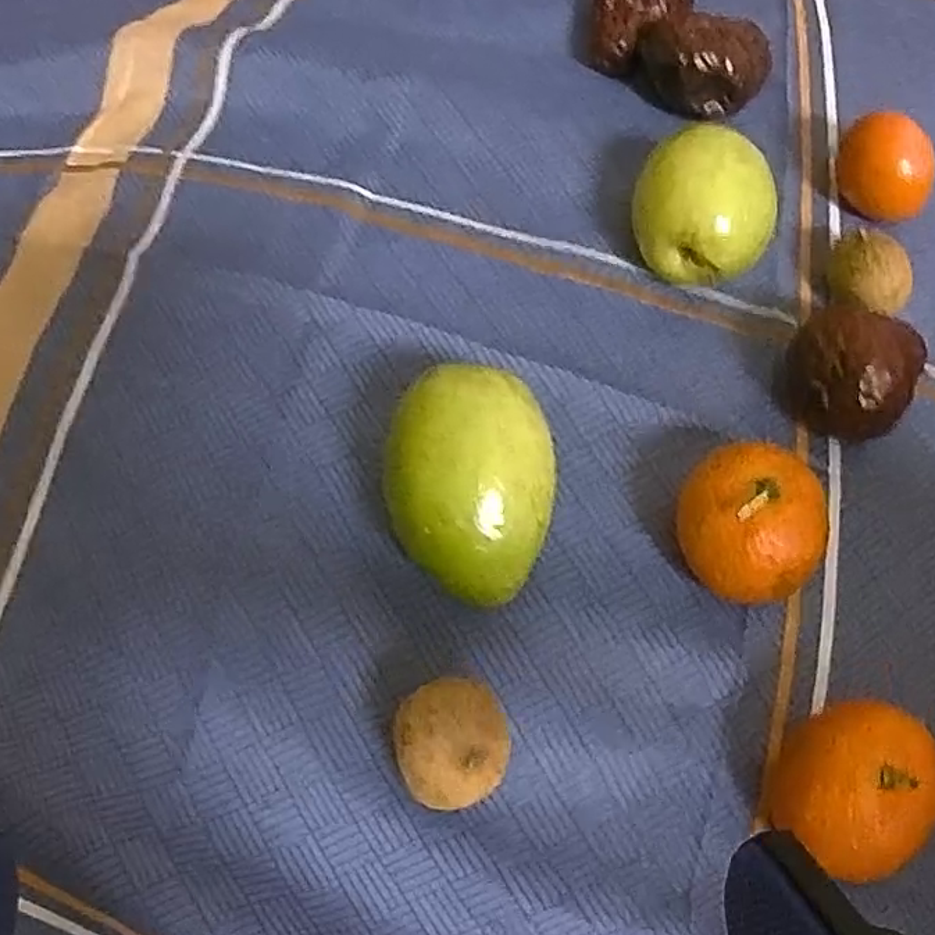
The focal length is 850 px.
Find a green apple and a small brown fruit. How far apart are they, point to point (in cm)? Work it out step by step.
Green apple: pixel (703, 203), depth ≈ 18.5 cm
Small brown fruit: pixel (449, 742), depth ≈ 16.6 cm
Gap in the image plane ≈ 14.2 cm
Depth gap = 18.5 − 16.6 = 1.9 cm
Total distance = √(gap in the image plane² + depth gap²) = √(14.2² + 1.9²) = 14.3 cm
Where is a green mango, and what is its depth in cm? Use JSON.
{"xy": [470, 481], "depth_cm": 16.6}
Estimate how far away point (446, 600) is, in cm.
19.1
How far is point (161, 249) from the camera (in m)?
0.231
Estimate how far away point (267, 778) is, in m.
0.183
